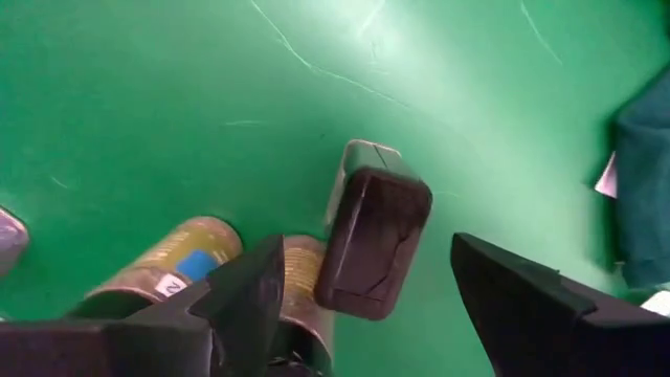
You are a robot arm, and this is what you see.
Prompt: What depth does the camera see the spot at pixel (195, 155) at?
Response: Its depth is about 20.2 cm.

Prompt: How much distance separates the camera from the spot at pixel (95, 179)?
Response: Its depth is about 20.6 cm.

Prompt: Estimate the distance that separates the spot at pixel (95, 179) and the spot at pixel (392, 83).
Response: That's roughly 18.7 cm.

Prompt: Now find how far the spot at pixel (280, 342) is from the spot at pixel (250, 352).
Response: Close to 5.2 cm.

